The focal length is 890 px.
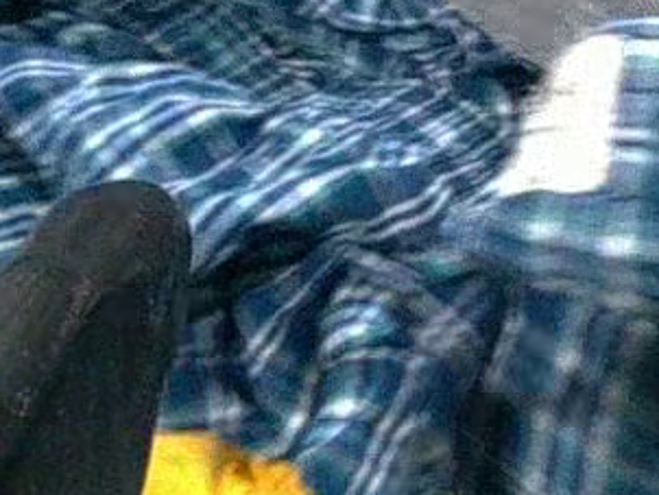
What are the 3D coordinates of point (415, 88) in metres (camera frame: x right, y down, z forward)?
(0.023, -0.043, 0.235)

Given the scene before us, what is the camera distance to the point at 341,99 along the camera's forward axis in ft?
0.773

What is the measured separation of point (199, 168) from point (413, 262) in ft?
0.178

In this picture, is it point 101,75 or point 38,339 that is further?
point 101,75

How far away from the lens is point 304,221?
18.8 cm

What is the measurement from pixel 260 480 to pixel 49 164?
0.289 ft

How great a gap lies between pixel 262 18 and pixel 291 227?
0.295ft

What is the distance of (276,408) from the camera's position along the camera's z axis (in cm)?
18.7

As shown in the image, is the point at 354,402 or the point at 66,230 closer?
the point at 66,230

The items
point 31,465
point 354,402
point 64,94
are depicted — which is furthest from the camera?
point 64,94

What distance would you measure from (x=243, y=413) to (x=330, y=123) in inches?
2.84

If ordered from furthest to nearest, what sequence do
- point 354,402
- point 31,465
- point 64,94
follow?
point 64,94, point 354,402, point 31,465

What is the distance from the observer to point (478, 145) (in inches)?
8.44

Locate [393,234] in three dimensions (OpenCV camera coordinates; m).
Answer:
(0.014, -0.003, 0.190)

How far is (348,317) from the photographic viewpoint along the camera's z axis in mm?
179

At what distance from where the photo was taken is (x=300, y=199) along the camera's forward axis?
0.188 m

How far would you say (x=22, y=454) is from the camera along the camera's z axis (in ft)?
0.211

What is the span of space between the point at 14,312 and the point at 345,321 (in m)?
0.109

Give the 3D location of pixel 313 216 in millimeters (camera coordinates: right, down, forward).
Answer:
(-3, -7, 188)

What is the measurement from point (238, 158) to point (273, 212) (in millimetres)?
25

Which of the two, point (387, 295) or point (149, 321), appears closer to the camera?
point (149, 321)

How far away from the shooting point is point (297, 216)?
0.187m

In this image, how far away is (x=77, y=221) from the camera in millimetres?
86
